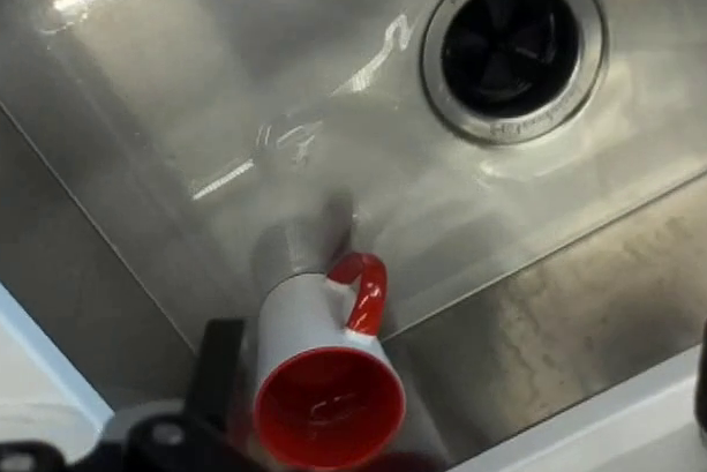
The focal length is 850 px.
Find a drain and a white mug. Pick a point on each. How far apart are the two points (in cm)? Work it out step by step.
Drain: at (512, 42), depth ~ 52.8 cm
White mug: at (328, 386), depth ~ 54.1 cm
Offset across the image ~ 24.6 cm
Depth offset = 54.1 - 52.8 = 1.3 cm
Distance = sqrt(offset across the image**2 + depth offset**2) = sqrt(24.6**2 + 1.3**2) = 24.6 cm
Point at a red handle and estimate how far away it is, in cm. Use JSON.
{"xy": [358, 270], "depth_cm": 54.1}
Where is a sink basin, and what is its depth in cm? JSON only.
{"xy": [137, 16], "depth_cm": 49.4}
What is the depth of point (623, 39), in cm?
53.2
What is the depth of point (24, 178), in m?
0.491
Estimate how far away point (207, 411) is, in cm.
12.5
